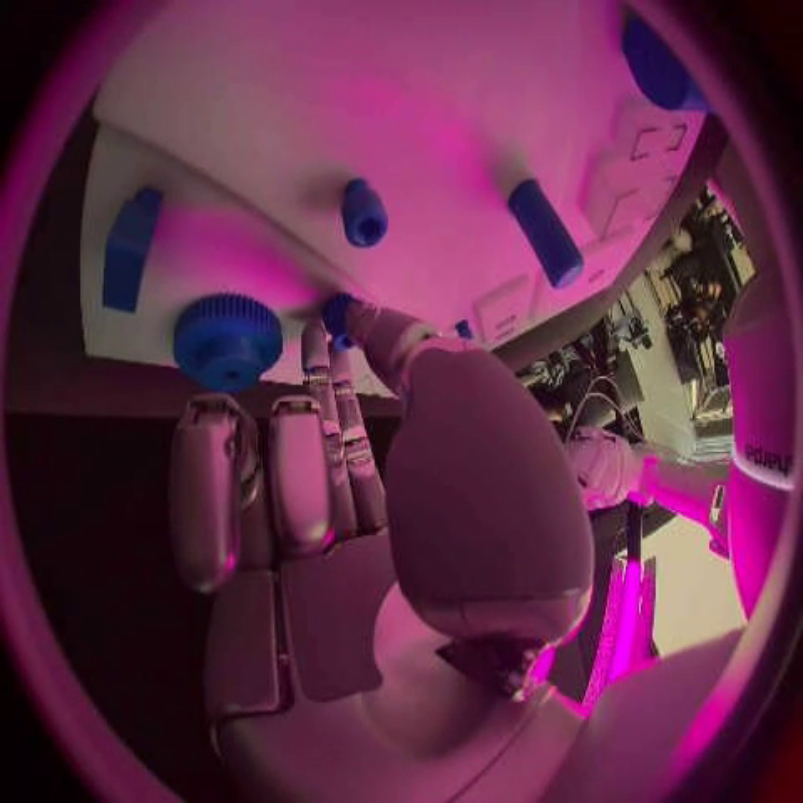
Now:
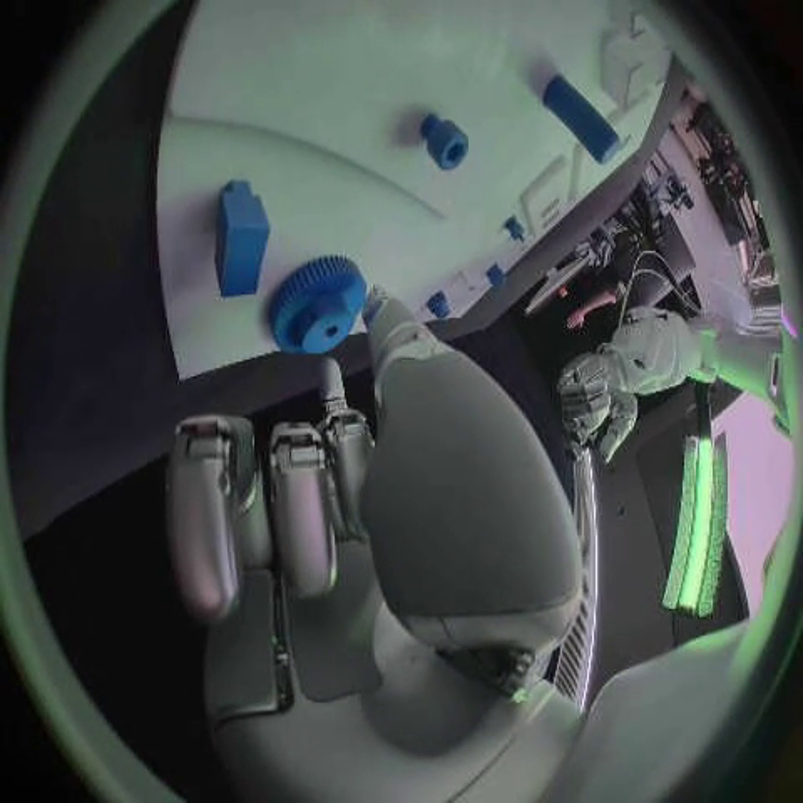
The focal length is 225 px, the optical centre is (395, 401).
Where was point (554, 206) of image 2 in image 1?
[511, 322]
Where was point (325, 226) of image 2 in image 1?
[235, 265]
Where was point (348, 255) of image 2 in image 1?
[262, 301]
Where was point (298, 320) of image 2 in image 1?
[200, 348]
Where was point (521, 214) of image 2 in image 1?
[473, 321]
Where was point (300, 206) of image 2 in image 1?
[208, 236]
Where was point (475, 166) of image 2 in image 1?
[417, 254]
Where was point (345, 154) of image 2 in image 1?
[245, 196]
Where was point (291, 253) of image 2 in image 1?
[198, 280]
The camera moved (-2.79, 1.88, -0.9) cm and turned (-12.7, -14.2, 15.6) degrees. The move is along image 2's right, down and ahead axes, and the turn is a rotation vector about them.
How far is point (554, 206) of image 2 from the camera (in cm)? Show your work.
Same point in image 1: (511, 322)
Lens distortion: too large to triangulate
Depth by eye ≈ 17.4 cm
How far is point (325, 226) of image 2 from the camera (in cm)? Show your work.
Same point in image 1: (235, 265)
Lens distortion: too large to triangulate
Depth by eye ≈ 8.8 cm
